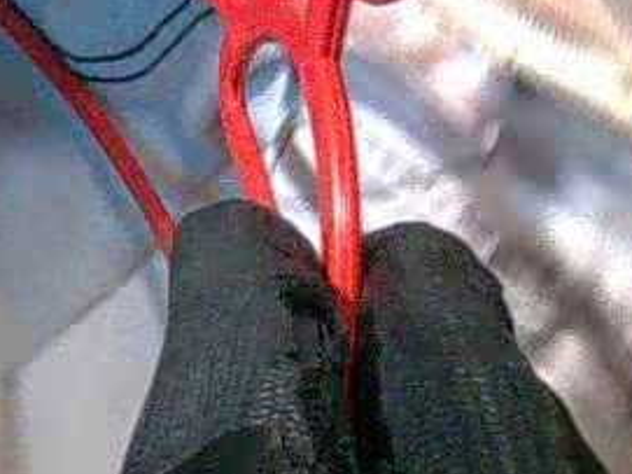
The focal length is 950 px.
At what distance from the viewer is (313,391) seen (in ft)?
0.223

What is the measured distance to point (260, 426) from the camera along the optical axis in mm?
65

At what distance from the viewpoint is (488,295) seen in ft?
0.269

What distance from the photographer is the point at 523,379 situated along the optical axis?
0.071 m

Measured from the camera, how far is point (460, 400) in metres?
0.068
